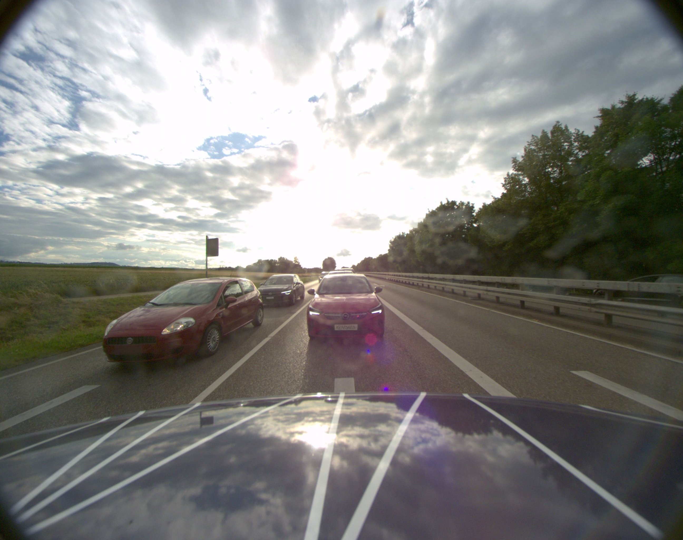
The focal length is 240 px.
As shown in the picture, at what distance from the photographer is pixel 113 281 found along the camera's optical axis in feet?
55.1

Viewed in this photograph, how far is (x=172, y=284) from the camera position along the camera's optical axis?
20130 mm

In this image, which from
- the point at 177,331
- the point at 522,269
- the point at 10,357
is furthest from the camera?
the point at 522,269

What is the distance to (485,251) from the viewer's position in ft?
97.3

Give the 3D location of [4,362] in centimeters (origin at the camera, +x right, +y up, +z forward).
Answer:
(-694, -184, 492)

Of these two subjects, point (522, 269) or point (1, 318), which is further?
point (522, 269)

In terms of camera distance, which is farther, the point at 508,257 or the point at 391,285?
the point at 508,257

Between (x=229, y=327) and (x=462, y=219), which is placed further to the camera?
(x=462, y=219)

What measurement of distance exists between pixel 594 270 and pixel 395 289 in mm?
13396

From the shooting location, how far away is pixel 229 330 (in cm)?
524

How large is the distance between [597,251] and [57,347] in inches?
1070

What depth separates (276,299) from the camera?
1049 cm

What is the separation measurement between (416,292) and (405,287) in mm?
3666

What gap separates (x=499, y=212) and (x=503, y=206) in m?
0.59

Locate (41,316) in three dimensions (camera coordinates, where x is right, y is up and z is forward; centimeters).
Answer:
(-1032, -148, 821)

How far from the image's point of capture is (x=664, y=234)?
531 inches

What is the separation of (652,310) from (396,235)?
72.4 meters

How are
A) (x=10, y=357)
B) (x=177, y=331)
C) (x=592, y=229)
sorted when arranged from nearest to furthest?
(x=177, y=331) → (x=10, y=357) → (x=592, y=229)

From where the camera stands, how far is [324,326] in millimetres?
4720

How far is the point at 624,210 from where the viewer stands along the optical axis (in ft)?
42.5

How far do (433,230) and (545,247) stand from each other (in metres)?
25.2

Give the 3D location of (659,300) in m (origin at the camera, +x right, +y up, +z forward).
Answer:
(5.89, -0.51, 4.46)

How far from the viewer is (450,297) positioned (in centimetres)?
1246
